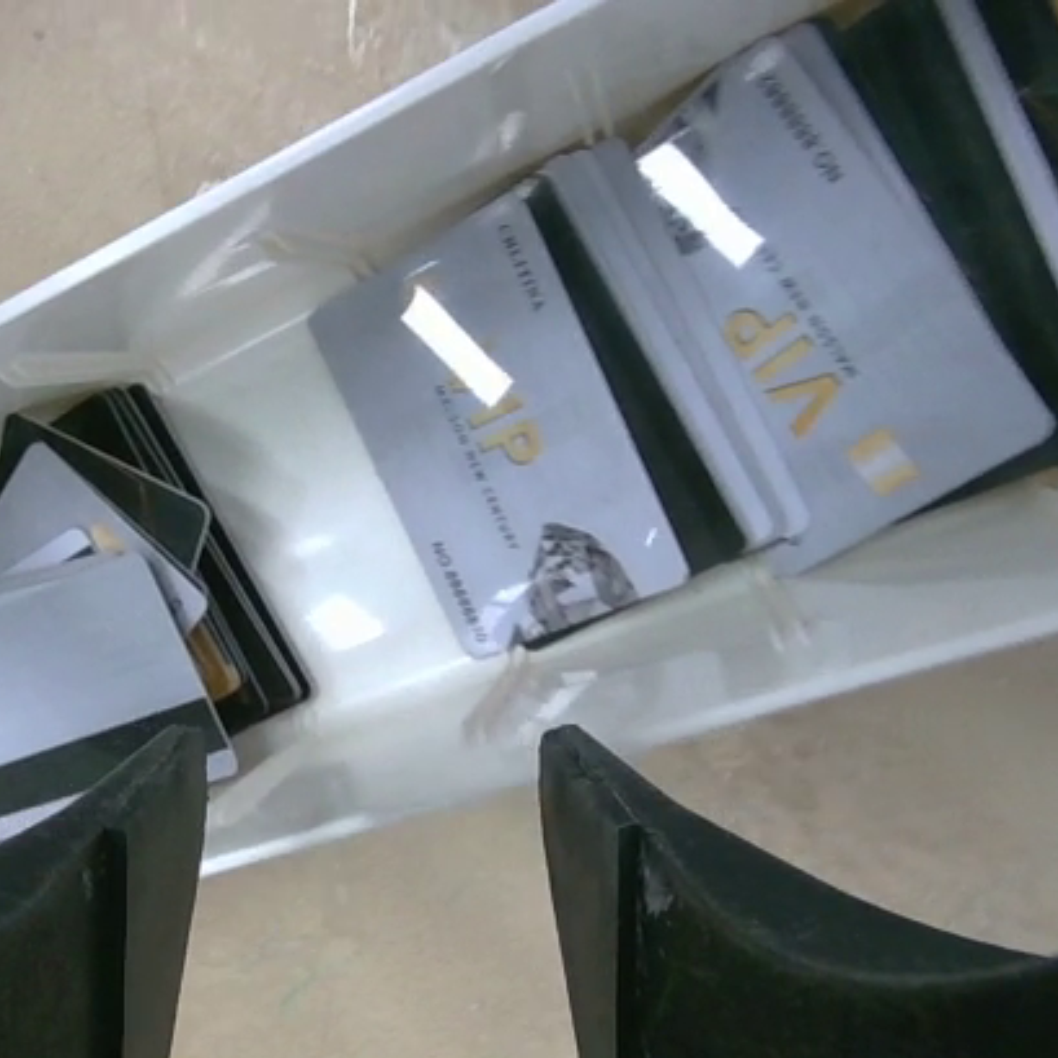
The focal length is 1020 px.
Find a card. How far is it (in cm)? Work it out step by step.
Pixel: (461, 363)
Edge pixels: (413, 257), (584, 619)
Apparent size = sqrt((584 - 413)^2 + (619 - 257)^2) = 400 px
Actual size ≈ 8.5 cm
Depth = focal length * actual size / apparent size = 1020 * 8.5 / 400 = 21.7 cm
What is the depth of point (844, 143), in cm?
18.2
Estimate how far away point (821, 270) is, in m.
0.188
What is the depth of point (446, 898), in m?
0.263
